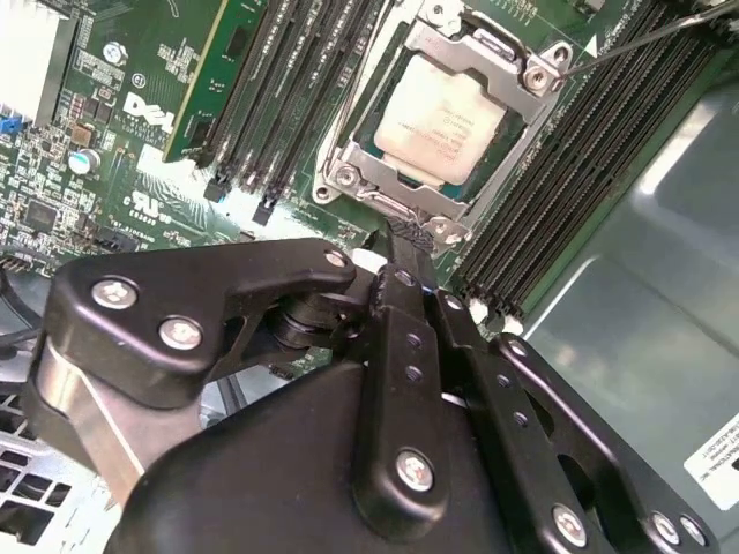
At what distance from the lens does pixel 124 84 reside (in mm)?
175

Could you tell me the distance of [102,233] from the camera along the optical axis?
199 mm

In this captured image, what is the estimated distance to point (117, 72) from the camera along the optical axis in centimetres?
17.3

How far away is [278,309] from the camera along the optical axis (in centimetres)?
10.7

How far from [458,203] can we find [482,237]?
0.075ft

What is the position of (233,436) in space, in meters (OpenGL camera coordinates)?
(-0.018, -0.022, -0.061)

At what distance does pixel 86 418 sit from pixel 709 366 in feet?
0.545

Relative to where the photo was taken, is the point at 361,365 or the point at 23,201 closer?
the point at 361,365

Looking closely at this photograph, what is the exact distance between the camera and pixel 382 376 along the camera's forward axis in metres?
0.078

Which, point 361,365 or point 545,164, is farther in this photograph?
point 545,164

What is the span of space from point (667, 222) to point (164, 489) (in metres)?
0.198

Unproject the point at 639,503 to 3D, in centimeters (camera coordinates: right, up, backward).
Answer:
(5.0, -4.2, -8.3)

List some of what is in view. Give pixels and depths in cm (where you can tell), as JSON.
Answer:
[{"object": "cpu cover", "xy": [522, 121], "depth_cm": 18.7}, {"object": "thin metal lever", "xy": [663, 34]}]

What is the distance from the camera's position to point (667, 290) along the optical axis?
16.7cm

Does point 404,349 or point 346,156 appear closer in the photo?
point 404,349

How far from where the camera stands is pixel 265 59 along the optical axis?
6.72 inches

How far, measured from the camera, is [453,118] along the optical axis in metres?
0.179

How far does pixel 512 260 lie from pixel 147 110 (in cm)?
16.9
